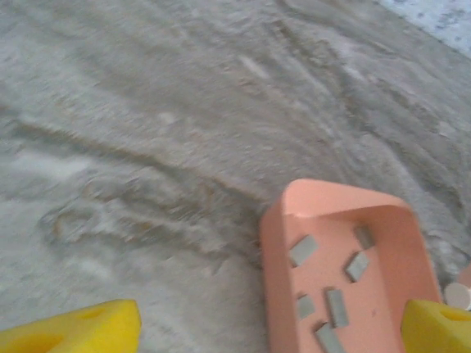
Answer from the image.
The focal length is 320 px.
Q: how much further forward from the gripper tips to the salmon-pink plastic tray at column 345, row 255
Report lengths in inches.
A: Around 5.8 inches.
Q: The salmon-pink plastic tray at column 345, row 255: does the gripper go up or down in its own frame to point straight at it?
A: Down.
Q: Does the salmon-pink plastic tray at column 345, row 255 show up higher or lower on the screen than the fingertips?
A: Higher.
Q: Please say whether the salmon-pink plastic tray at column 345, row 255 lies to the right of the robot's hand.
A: Yes.
